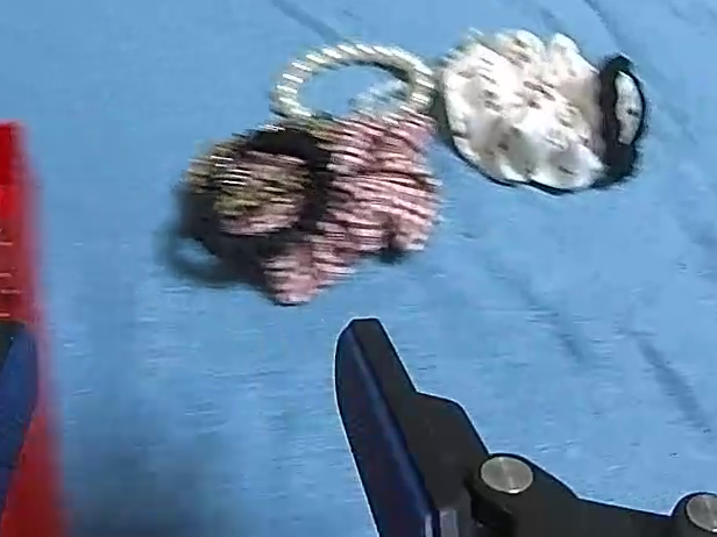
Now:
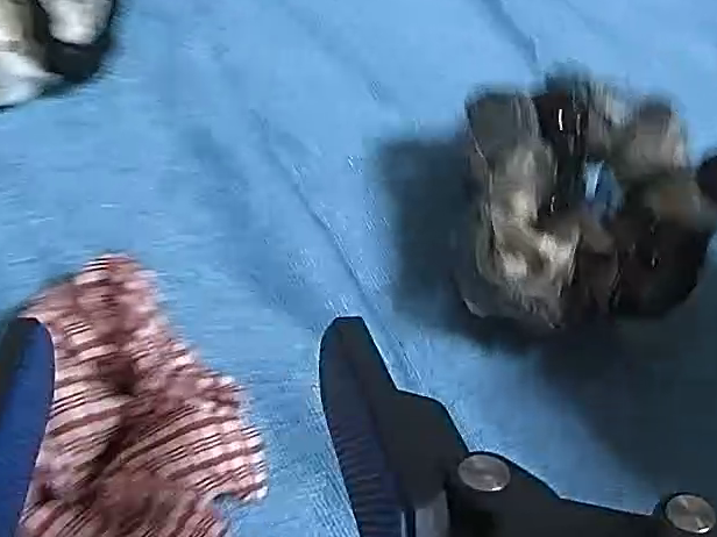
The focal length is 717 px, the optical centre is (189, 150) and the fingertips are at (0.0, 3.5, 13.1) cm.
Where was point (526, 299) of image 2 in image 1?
out of view
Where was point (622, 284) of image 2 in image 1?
out of view
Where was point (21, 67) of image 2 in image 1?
[591, 160]
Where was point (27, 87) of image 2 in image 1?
[588, 177]
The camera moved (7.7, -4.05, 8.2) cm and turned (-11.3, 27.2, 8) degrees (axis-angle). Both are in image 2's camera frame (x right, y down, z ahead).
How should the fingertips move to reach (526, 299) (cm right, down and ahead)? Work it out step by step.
Same point in image 1: out of view, so can't triangulate
Estimated depth: about 19.2 cm
Right of the camera: about 10.0 cm
Down from the camera: about 4.4 cm
From the fingertips = (right, down, depth) - fingertips = (10.0, 4.4, 19.2) - (0.0, 3.5, 13.1) = (10.0, 0.9, 6.1) cm
If I closed now, would that point be between the fingertips? no
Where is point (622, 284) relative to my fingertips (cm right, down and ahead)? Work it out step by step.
Same point in image 1: out of view, so can't triangulate
Estimated depth: about 19.3 cm
Right of the camera: about 13.6 cm
Down from the camera: about 4.2 cm
From the fingertips = (right, down, depth) - fingertips = (13.6, 4.2, 19.3) - (0.0, 3.5, 13.1) = (13.6, 0.7, 6.2) cm
If I closed now, would that point be between the fingertips? no
